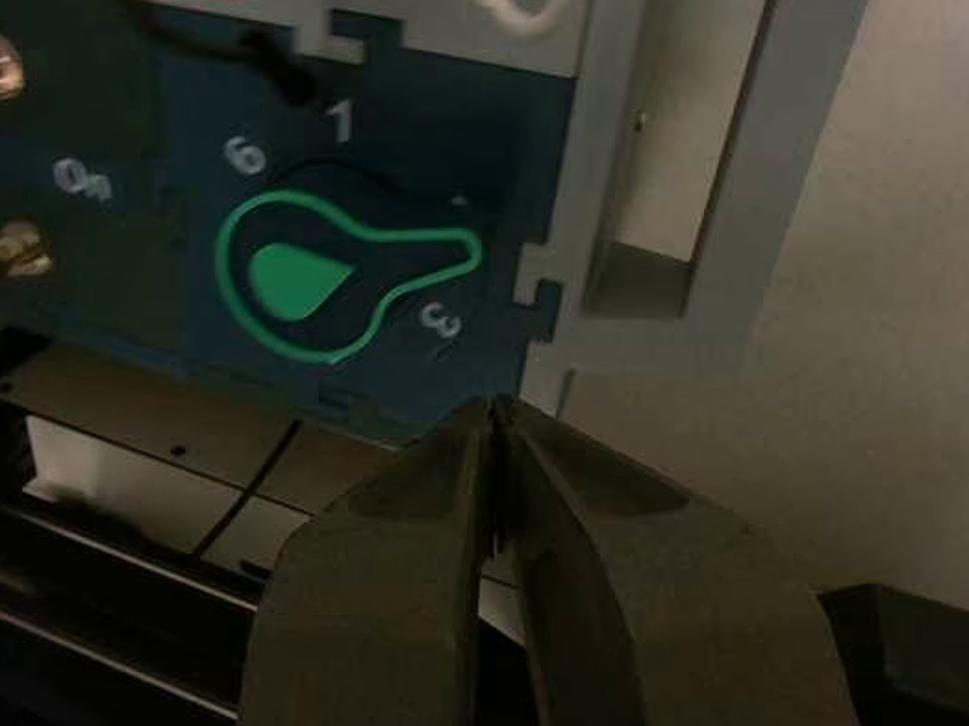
estimated width of the knob near (x=317, y=278)	57 mm.
the knob near (x=317, y=278) z-depth	173 mm.
